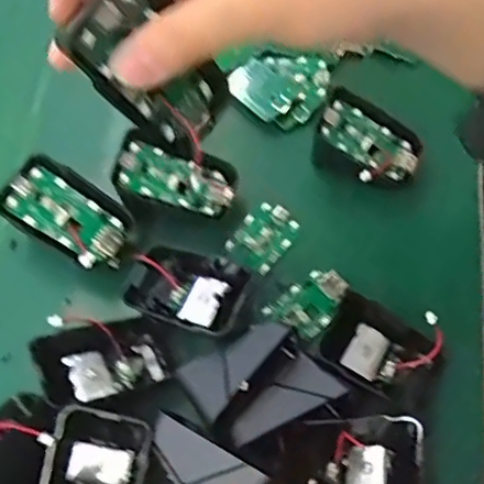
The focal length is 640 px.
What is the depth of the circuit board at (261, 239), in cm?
39.6
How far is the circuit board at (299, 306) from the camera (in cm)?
38.2
